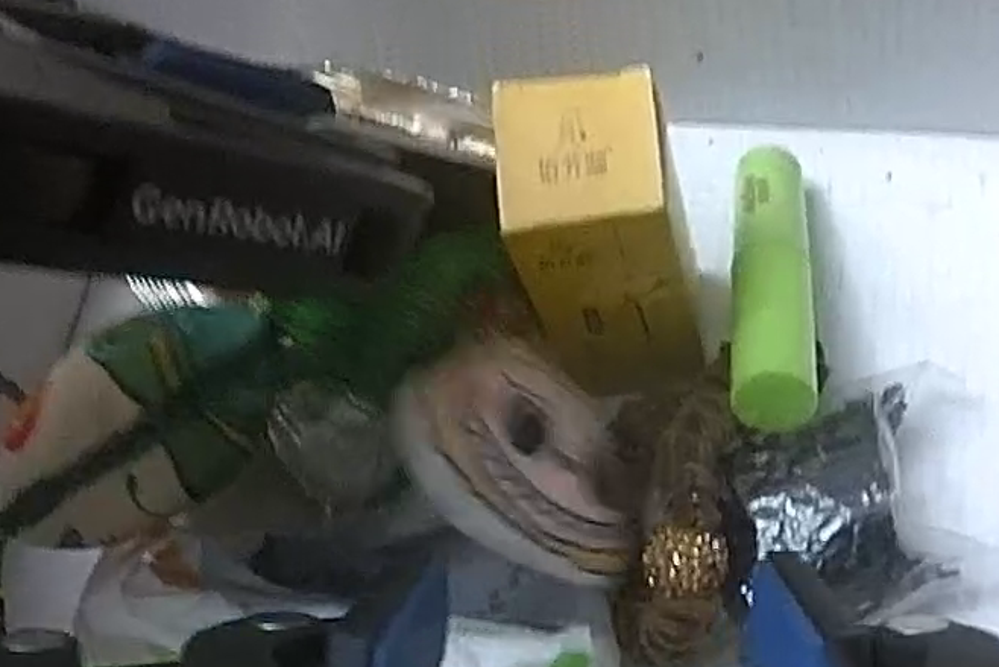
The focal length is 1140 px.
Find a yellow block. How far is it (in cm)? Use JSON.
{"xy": [582, 163], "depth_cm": 20.3}
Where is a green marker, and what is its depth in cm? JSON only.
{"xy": [776, 389], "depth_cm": 21.1}
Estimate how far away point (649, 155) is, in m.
0.201
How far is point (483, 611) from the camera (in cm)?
20.0
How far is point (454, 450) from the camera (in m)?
0.194
